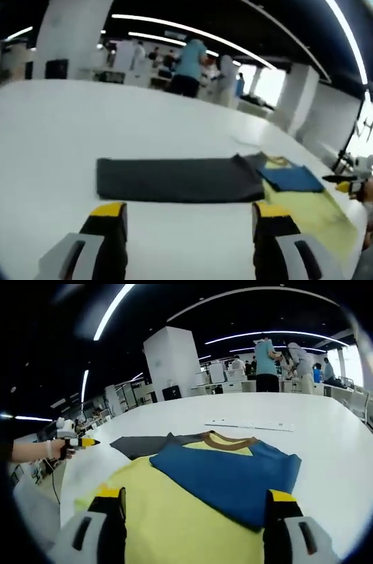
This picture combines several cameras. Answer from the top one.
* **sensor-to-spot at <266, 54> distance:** 394 centimeters
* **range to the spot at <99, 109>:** 42 centimeters
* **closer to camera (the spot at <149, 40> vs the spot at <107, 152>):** the spot at <107, 152>
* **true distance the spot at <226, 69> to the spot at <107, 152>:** 209 centimeters
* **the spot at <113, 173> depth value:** 21 centimeters
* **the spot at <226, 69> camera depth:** 192 centimeters
